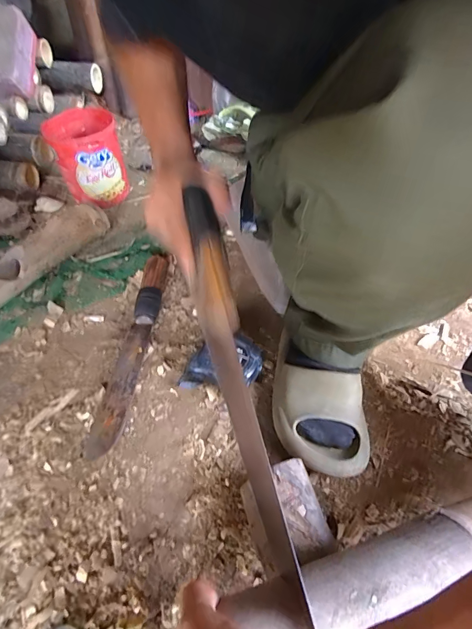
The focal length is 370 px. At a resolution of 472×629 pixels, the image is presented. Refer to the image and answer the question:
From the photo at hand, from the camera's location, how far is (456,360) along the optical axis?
0.54m

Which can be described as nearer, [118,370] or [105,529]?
[105,529]

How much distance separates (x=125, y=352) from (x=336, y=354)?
11.81 inches

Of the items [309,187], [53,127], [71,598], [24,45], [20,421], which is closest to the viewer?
[309,187]

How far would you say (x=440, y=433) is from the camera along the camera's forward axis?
1.514ft

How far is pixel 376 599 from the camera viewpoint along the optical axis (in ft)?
0.82

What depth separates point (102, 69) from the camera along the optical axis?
43.83 inches

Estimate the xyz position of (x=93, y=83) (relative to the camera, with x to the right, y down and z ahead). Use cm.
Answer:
(-41.0, -66.6, 106.1)

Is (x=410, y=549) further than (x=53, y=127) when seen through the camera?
No

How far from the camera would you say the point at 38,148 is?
0.83 m

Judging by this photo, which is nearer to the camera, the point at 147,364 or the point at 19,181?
the point at 147,364

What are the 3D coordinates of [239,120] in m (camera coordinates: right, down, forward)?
(0.009, -0.507, 0.963)

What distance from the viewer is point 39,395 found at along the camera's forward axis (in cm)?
49.8

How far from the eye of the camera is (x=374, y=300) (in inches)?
7.08

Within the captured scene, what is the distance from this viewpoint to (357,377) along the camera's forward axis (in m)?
0.45

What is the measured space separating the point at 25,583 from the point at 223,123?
3.280 ft

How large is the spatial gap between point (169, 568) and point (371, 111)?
0.42 metres

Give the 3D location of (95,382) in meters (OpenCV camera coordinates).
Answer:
(-0.197, 0.095, 0.518)

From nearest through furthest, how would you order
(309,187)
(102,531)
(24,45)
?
1. (309,187)
2. (102,531)
3. (24,45)

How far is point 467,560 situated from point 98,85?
4.323ft

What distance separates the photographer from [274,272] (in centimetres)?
54.4

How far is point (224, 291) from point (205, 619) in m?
0.22

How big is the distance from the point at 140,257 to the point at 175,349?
0.22 metres
